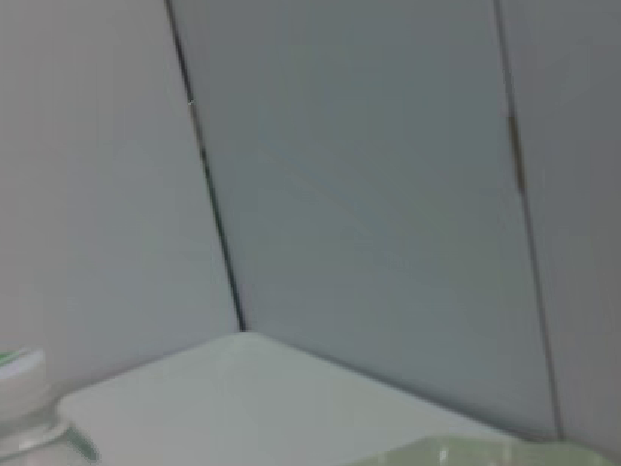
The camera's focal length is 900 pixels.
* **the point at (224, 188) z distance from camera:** 32.5 in
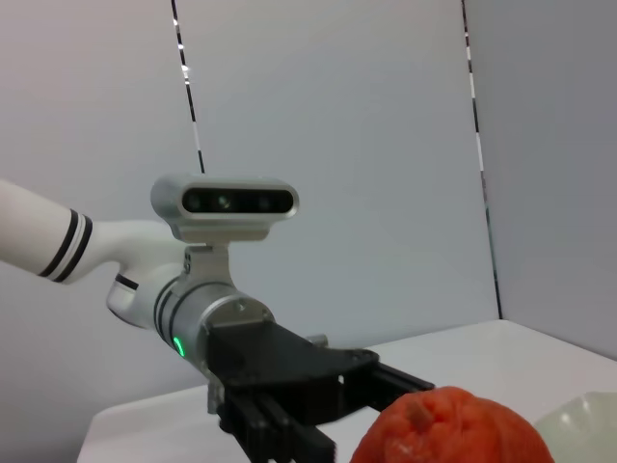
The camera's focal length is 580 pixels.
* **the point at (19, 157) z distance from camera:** 29.0 in
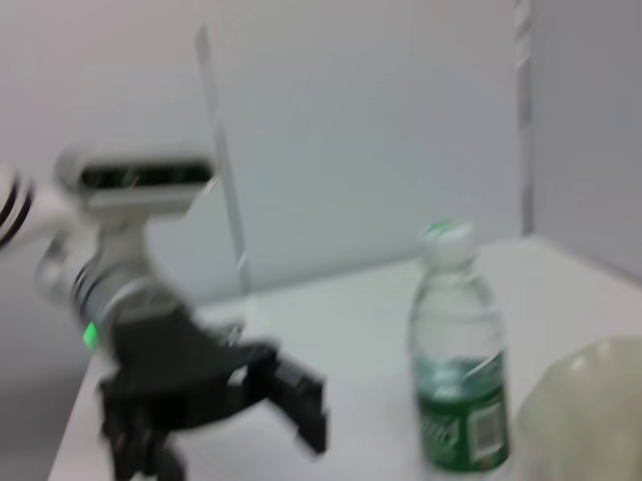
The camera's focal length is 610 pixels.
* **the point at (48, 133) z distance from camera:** 28.4 in
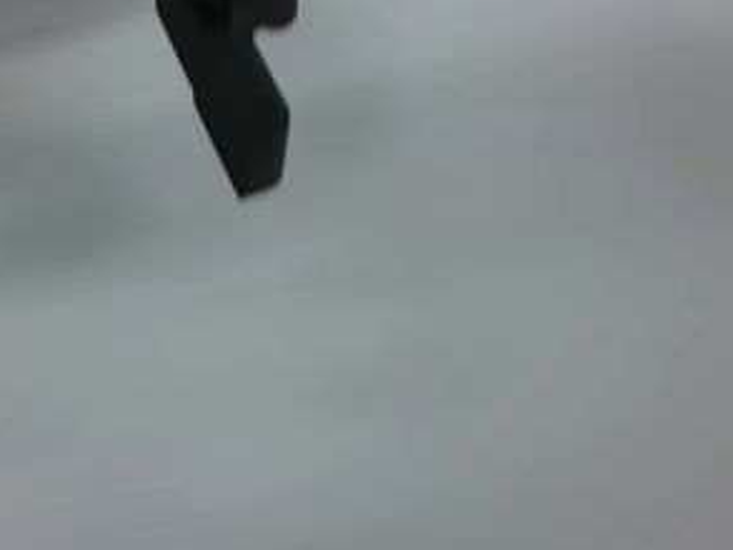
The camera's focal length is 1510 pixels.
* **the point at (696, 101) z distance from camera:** 12.3 in
